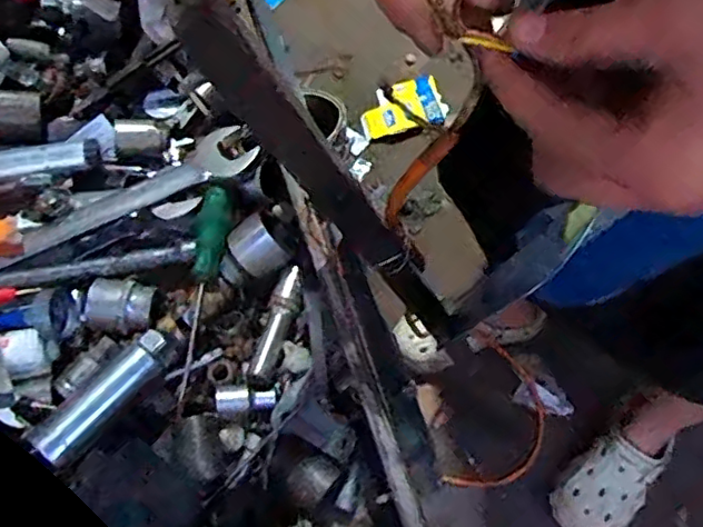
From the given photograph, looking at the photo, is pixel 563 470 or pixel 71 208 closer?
pixel 71 208

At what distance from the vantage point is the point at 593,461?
3.211 ft

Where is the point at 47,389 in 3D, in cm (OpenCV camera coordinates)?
(-18.8, 7.8, 40.0)

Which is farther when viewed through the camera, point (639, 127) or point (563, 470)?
point (563, 470)

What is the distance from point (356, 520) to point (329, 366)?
92mm

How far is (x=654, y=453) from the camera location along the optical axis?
3.154ft

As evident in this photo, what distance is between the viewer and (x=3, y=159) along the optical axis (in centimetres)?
44.1

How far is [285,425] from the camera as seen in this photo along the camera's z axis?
1.284 feet

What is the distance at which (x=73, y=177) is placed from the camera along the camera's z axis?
17.62 inches

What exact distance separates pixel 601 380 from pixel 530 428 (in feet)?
0.463

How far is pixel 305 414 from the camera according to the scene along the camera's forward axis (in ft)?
1.290

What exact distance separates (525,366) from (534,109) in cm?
91.2

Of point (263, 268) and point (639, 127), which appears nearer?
point (639, 127)

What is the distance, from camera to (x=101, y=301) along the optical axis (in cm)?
41.4

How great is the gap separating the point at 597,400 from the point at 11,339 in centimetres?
92.2

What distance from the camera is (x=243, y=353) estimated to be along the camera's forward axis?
422 millimetres

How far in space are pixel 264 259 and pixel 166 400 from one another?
0.357ft

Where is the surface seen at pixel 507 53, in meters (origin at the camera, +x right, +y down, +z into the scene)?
(0.056, -0.075, 0.232)

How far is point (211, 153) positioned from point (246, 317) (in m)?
0.115

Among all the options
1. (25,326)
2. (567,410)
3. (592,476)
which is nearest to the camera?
(25,326)

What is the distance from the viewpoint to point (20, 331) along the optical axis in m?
0.400

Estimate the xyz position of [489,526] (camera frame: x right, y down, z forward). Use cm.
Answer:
(22.0, 41.9, 103.2)

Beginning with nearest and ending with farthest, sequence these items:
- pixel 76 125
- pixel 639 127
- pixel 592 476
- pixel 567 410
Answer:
pixel 639 127, pixel 76 125, pixel 592 476, pixel 567 410
